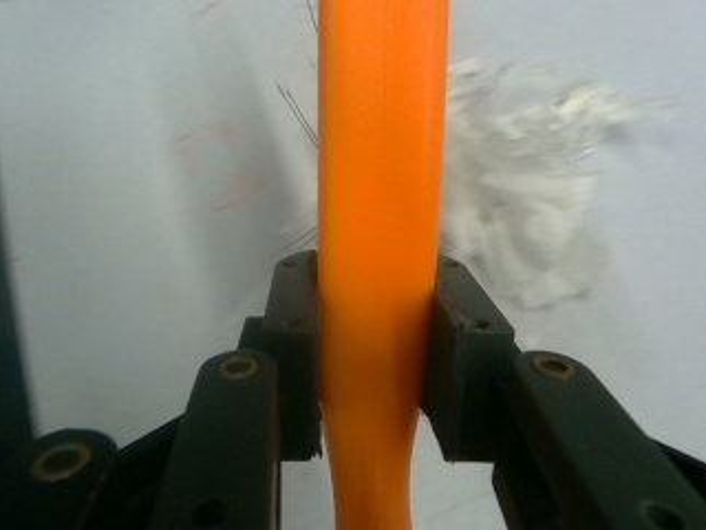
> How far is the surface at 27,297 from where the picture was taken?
roughly 19.4 cm
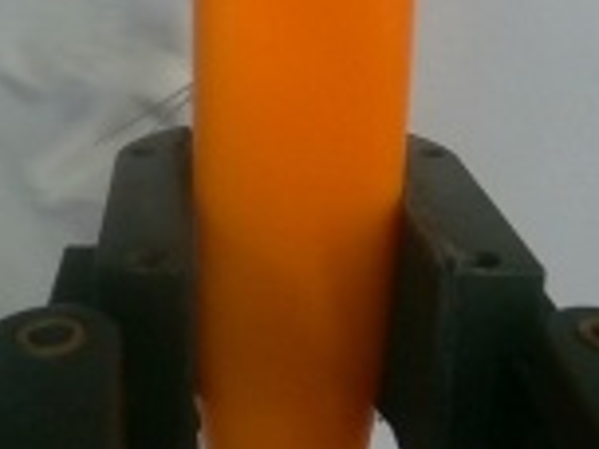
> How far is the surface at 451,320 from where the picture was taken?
roughly 7.8 cm
